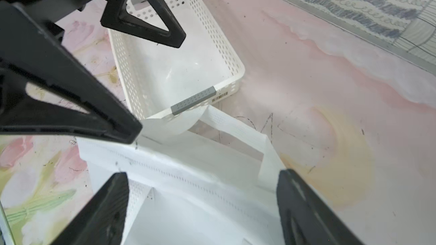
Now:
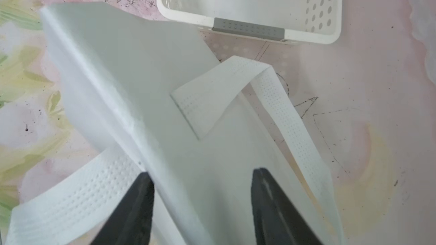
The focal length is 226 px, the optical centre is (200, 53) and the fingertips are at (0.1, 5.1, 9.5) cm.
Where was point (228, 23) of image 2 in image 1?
[180, 104]
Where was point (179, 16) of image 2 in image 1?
[148, 119]
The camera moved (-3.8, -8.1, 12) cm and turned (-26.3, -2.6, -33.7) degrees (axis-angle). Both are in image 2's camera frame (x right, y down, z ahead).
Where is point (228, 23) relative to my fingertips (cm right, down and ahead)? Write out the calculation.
In image 1: (180, 104)
Lens distortion: small, but non-square pixels can throw off triangulation
Depth ≈ 25.0 cm
Right of the camera ≈ 3.1 cm
Down from the camera ≈ -3.1 cm
From the fingertips = (right, down, depth) - fingertips = (3.1, -3.1, 25.0) - (0.1, 5.1, 9.5) = (3.0, -8.2, 15.5) cm
Would closing now pinch that exact spot? no
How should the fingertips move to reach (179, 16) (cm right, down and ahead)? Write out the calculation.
In image 1: (148, 119)
Lens distortion: small, but non-square pixels can throw off triangulation
Depth ≈ 24.5 cm
Right of the camera ≈ -2.3 cm
Down from the camera ≈ -3.7 cm
From the fingertips = (right, down, depth) - fingertips = (-2.3, -3.7, 24.5) - (0.1, 5.1, 9.5) = (-2.4, -8.8, 15.0) cm
Would closing now pinch that exact spot? no
